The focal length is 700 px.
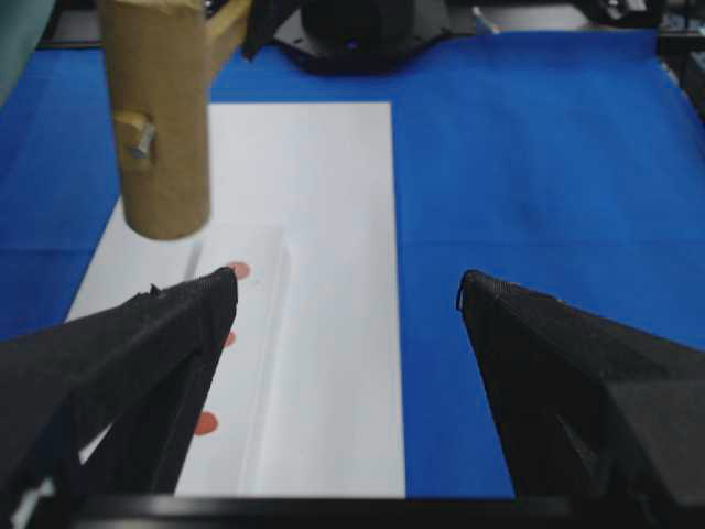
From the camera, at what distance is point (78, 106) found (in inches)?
27.20

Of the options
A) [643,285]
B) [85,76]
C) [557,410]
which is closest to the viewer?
[557,410]

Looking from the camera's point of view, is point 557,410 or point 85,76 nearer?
point 557,410

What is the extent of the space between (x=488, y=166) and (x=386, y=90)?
0.154m

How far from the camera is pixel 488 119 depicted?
65.9 cm

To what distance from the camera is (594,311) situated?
48.0 cm

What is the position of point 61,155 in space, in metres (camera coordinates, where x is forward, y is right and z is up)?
(0.629, -0.251, 0.094)

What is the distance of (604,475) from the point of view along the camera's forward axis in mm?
90

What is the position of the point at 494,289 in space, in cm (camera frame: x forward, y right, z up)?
(14.3, 3.1, -0.6)

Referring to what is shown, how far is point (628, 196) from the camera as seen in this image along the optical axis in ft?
1.874

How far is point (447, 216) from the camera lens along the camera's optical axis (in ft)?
1.825

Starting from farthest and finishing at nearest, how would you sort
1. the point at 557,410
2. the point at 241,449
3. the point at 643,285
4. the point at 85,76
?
the point at 85,76 → the point at 643,285 → the point at 241,449 → the point at 557,410

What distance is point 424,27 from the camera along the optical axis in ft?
2.493

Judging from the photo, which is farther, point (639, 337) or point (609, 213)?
point (609, 213)

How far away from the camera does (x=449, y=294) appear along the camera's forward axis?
493mm

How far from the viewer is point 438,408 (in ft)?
1.390

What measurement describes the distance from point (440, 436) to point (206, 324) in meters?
0.293

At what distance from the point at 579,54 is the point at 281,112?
0.331 metres

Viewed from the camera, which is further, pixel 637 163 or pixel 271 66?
pixel 271 66

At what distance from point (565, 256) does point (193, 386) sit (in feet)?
1.408

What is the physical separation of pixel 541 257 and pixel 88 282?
332 mm

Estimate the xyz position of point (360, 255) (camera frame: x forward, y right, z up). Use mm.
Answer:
(524, 15, 4)

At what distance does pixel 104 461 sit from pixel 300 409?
0.301 m
